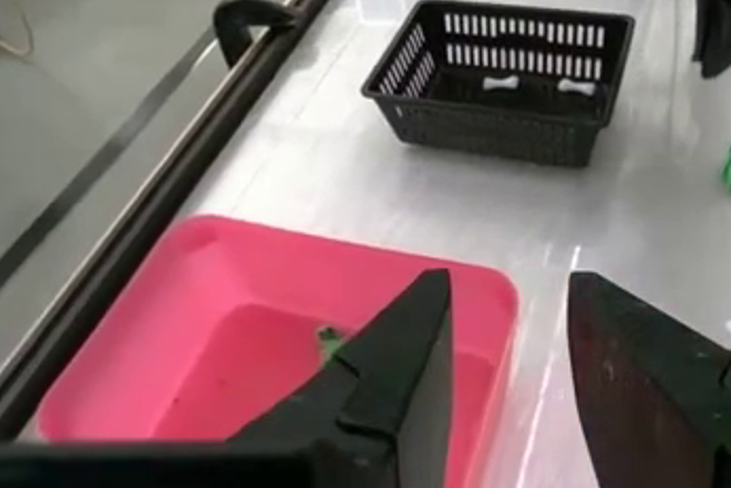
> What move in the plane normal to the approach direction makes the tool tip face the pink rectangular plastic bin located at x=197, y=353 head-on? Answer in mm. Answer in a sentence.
I'd say 147 millimeters to the left and 158 millimeters down.
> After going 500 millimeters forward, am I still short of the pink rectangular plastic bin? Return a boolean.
False
